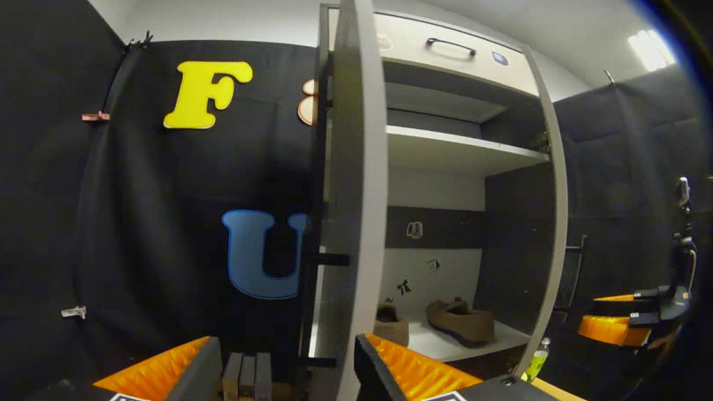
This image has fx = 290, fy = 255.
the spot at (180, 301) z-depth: 28.6 inches.
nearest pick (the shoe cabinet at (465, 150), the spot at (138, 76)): The shoe cabinet at (465, 150).
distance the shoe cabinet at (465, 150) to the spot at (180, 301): 37.0 inches.
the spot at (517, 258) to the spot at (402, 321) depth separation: 3.4 inches.
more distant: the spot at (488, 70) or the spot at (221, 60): The spot at (221, 60).
